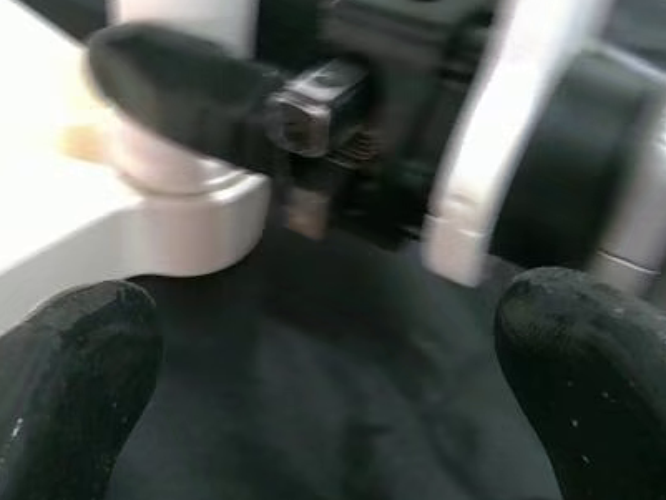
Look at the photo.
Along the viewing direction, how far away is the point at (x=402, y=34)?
Roughly 12.6 centimeters
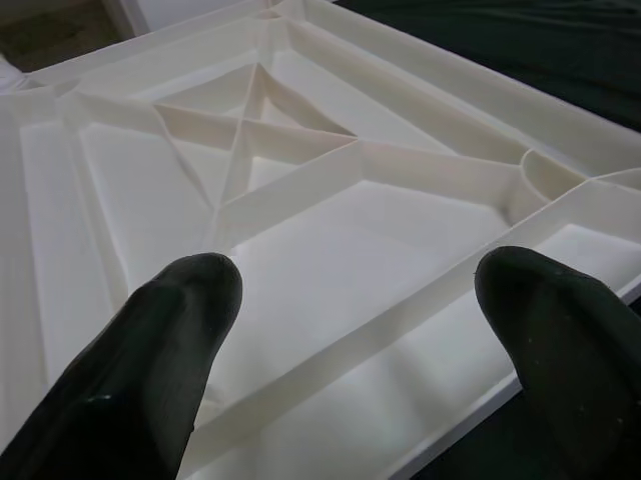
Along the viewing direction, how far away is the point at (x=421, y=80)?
Roughly 26.1 centimeters
